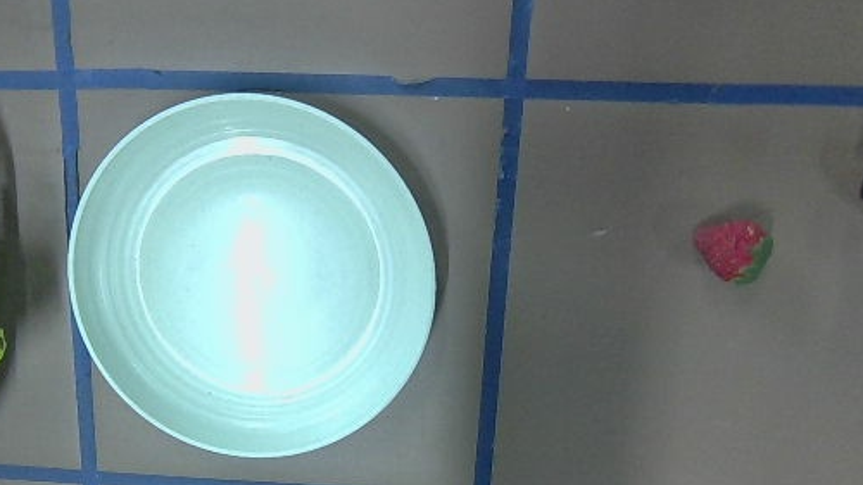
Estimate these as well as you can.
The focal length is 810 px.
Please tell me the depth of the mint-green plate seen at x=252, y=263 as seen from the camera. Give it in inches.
17.5
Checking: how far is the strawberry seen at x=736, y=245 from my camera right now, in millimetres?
403
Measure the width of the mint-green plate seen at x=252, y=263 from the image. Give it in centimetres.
19.8
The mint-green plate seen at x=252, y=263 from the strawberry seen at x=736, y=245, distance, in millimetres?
250
